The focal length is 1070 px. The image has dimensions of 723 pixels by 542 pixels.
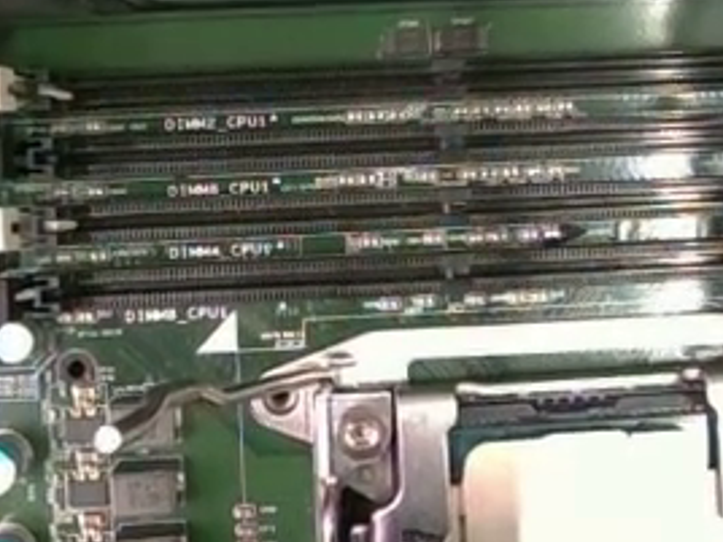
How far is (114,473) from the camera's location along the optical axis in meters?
0.168

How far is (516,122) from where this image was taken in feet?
0.570

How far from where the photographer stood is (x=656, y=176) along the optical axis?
17.6cm

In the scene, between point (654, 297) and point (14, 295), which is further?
point (654, 297)

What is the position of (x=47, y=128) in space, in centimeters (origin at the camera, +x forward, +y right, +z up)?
(16.2, -4.9, 2.2)

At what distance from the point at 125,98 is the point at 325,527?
7.5 cm

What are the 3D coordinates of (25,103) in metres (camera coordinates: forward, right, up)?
(0.156, -0.050, 0.025)

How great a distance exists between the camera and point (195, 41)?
0.557 ft

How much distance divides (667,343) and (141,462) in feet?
0.284

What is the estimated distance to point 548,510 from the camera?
0.172 meters

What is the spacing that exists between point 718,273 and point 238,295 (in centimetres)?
7.8

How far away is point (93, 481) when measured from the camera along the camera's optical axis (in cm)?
17.3

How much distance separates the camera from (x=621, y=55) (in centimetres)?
17.4

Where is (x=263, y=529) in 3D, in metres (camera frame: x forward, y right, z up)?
(0.176, -0.016, -0.042)

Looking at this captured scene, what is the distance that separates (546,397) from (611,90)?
51 millimetres

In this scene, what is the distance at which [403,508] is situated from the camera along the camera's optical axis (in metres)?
0.171

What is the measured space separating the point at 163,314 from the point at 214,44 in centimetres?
4.4

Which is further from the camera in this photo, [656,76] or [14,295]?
[656,76]

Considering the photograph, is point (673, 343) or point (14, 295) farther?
point (673, 343)

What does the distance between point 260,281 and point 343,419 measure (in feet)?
0.084

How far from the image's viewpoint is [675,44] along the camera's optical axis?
17.5cm
